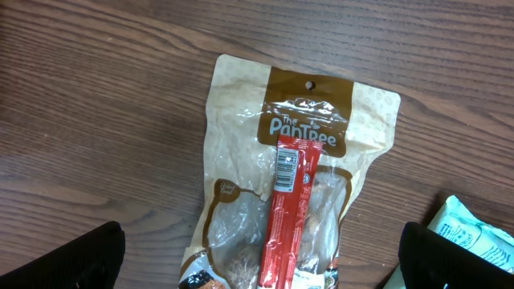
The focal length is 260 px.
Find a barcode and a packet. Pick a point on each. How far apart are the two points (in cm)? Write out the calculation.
Barcode: at (287, 155), depth ≈ 19.6 cm
Packet: at (268, 101), depth ≈ 20.3 cm
Gap across the image ≈ 4.4 cm
Depth gap = 20.3 - 19.6 = 0.7 cm
Straight-line distance = sqrt(gap across the image^2 + depth gap^2) = sqrt(4.4^2 + 0.7^2) = 4.5 cm
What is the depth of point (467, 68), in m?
0.213
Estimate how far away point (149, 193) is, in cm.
23.7
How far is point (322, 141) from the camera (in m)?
0.201
